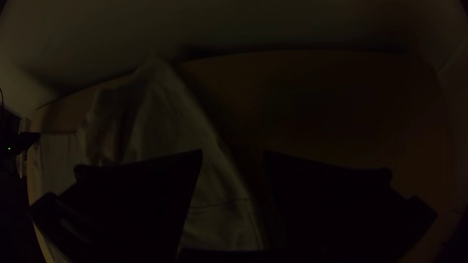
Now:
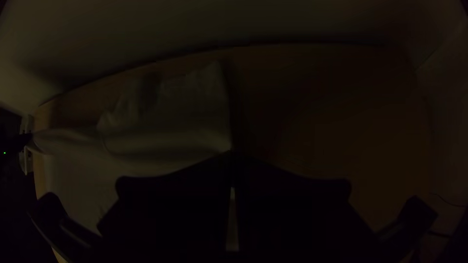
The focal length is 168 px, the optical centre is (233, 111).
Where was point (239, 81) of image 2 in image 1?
[268, 93]
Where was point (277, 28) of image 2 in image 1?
[308, 30]
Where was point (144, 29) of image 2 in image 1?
[144, 24]
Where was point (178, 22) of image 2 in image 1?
[187, 15]
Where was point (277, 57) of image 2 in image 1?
[313, 64]
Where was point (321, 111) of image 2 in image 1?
[367, 132]
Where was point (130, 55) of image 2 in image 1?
[128, 58]
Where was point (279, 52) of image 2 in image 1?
[315, 58]
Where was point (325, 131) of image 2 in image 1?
[372, 157]
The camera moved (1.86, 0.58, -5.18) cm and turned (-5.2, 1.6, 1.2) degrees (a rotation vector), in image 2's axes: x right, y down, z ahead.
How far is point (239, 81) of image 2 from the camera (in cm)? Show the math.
In image 1: (268, 93)
Lens distortion: small
With the camera's turn undone = (268, 93) rotated by (5.2, -1.6, -1.2) degrees = (263, 77)
Disparity in x = 263 - 239 = 24 px
Pixels from centre = 263 - 233 = 30 px
Depth = (focal length * move right - pixels from centre * move ahead) / disparity = (168 * 1.86 - 30 * (-5.18)) / 24 = (312.48 - (-155.4)) / 24 = 467.88 / 24 = 19.5 cm
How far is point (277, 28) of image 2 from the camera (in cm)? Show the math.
In image 1: (308, 30)
Lens distortion: too large to triangulate
Depth by eye: about 21.2 cm
